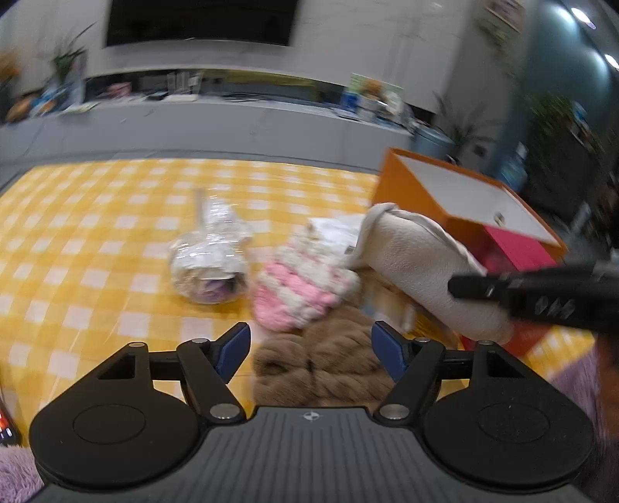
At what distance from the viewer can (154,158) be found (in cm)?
140.5

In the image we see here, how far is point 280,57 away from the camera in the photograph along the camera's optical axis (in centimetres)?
145.2

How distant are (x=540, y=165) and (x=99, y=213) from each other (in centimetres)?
302.2

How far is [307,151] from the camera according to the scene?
5.498ft

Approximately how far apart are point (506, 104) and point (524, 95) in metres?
0.251

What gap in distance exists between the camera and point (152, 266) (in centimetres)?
28.6

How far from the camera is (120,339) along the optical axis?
0.209 meters

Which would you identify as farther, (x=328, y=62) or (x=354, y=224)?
(x=328, y=62)

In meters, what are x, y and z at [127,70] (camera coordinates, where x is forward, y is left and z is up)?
(1.262, 1.168, 1.200)

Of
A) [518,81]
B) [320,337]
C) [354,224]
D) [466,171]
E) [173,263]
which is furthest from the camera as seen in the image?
[518,81]

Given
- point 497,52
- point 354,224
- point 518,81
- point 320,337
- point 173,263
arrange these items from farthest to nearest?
point 518,81
point 497,52
point 354,224
point 173,263
point 320,337

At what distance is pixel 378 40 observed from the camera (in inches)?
56.57

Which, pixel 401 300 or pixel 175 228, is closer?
pixel 401 300

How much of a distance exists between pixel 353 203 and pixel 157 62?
5.646 ft

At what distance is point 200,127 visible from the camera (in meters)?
1.443

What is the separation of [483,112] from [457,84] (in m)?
0.373

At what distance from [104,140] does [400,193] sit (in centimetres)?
179.7

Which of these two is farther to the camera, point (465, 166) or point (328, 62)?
point (465, 166)

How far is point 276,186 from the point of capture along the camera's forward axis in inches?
18.77

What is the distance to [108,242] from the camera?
294 millimetres

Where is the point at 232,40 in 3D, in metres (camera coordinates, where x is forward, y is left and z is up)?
(1.318, 0.472, 1.304)

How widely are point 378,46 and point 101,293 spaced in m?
1.988

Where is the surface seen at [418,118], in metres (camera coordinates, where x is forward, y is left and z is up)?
(1.863, -0.795, 1.037)
